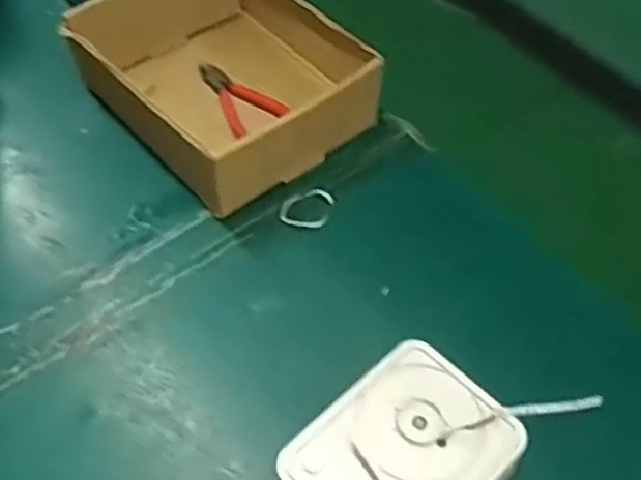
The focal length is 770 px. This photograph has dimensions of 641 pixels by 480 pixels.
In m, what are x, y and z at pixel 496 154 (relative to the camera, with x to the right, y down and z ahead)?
(0.152, -0.074, 0.667)

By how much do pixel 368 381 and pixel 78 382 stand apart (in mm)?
199

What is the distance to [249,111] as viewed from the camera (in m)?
0.681

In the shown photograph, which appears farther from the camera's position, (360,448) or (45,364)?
(45,364)

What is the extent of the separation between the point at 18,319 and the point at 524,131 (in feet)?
1.424

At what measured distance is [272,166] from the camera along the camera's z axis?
59.8 centimetres

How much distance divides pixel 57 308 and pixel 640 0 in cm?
72.9

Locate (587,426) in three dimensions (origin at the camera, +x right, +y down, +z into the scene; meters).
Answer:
(0.206, 0.144, 0.593)

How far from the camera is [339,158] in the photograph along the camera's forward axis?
25.19 inches

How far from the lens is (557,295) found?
635 mm

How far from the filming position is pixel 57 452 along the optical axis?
49.0 cm

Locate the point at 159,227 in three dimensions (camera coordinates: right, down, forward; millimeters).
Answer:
(-124, -10, 596)

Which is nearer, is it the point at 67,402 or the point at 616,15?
the point at 67,402

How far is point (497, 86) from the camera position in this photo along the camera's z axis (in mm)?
676

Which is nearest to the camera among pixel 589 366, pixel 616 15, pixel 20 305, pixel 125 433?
pixel 125 433

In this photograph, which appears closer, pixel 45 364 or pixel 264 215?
pixel 45 364

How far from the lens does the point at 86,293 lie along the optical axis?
22.09 inches

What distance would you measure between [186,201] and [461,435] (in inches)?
11.11

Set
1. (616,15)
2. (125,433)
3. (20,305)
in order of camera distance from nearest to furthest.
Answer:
(125,433)
(20,305)
(616,15)

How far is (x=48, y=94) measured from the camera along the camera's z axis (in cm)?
69.9

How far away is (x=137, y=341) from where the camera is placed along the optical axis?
1.755 feet

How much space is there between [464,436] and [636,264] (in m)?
0.254

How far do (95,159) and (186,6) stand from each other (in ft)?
0.549
